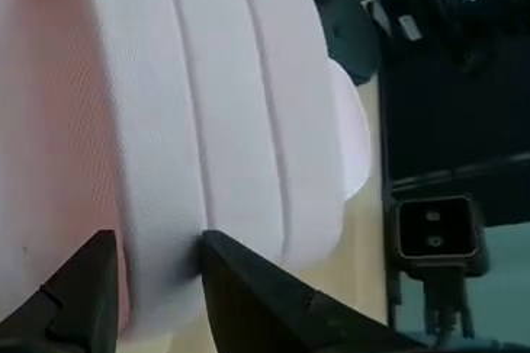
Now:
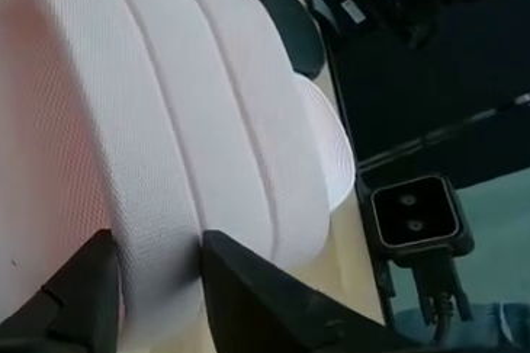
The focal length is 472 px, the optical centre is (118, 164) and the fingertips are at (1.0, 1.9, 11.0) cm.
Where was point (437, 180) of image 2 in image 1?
[465, 201]
